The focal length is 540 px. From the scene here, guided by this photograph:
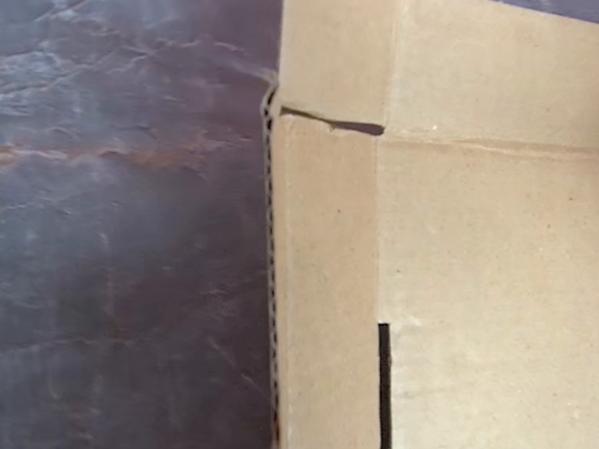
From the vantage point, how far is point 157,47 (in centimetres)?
18.2

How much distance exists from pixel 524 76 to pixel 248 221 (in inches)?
4.02

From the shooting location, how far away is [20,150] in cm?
15.4

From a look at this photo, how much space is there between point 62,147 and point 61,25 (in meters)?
0.040

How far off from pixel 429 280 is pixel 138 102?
10.7 centimetres

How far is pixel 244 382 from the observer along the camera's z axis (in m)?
0.163

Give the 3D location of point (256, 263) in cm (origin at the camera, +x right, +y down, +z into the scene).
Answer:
(-1.5, 1.2, 17.5)

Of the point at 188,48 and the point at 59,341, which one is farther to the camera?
the point at 188,48

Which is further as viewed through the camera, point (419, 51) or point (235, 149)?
point (235, 149)

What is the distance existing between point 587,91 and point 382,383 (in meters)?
0.123

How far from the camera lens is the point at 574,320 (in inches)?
7.58

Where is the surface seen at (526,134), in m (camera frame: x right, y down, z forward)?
(0.077, -0.029, 0.187)

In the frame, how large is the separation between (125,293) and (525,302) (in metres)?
0.129

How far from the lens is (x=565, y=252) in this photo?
193mm

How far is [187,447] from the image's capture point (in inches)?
5.96

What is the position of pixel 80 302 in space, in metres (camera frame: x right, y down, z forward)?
(-0.062, 0.021, 0.150)

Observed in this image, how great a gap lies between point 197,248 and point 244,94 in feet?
0.187

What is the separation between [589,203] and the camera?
201 mm

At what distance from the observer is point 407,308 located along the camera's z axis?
0.534 feet

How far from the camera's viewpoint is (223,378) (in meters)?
0.161
